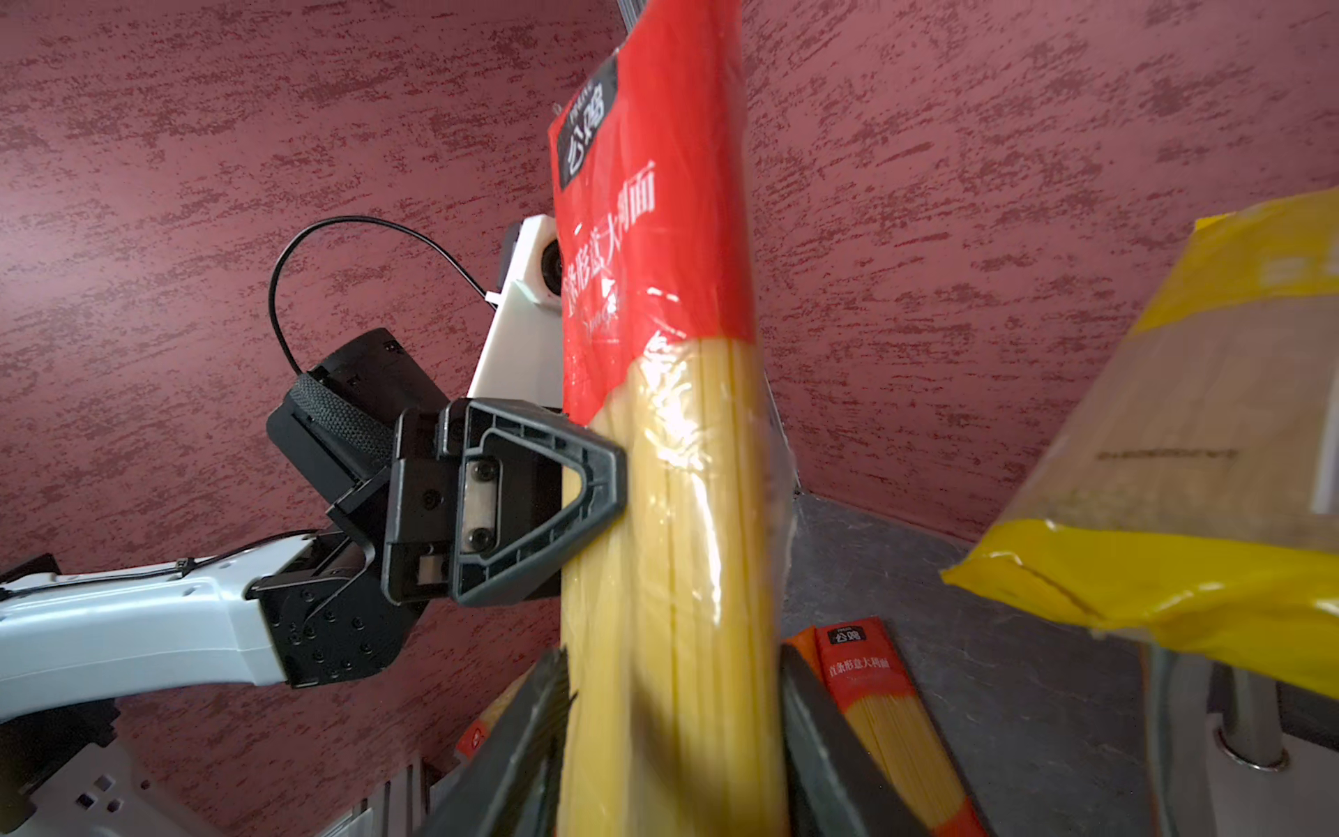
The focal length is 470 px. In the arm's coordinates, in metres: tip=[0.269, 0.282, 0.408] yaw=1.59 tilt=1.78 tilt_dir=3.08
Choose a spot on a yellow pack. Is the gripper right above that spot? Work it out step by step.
Yellow pack: pixel (1164, 533)
Spot straight below the gripper: (656, 675)
Gap right in the image ≈ 0.115 m
Gap up in the image ≈ 0.018 m
Image right, in the arm's axes = (cos(yaw), sin(yaw)) = (cos(1.59), sin(1.59)) = (-0.019, 1.000)
Image up, in the arm's axes = (-sin(yaw), cos(yaw)) = (-1.000, -0.019)
Move = gap right × image right + gap up × image up = 0.115 × (-0.019, 1.000) + 0.018 × (-1.000, -0.019) = (-0.020, 0.115) m
Target = tip + move = (0.269, 0.282) + (-0.020, 0.115) = (0.249, 0.397) m
Distance to move = √((-0.020)² + 0.115²) = 0.117 m
Lined up (within 0.02 m)? 0.117 ≥ 0.02, so no
